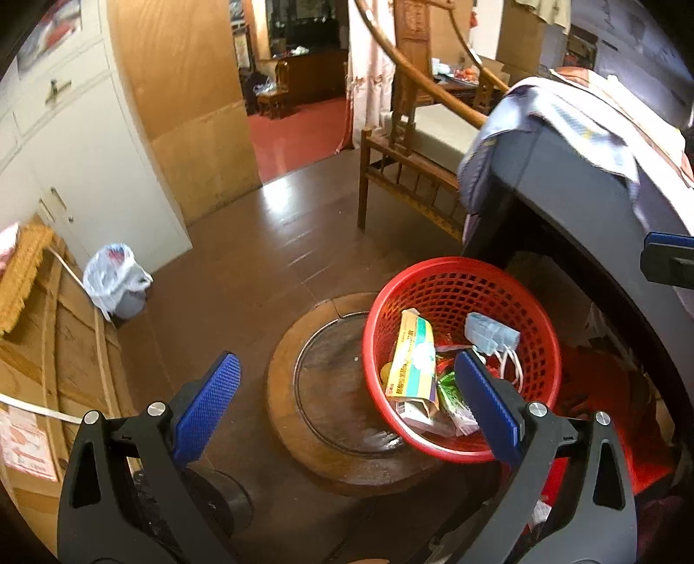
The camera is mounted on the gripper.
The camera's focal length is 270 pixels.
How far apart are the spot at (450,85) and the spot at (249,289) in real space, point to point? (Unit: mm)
1771
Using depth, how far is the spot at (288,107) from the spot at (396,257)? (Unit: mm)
2545
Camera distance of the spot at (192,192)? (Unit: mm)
1221
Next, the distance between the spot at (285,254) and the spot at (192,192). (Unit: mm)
715
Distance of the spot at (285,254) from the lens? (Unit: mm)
1065
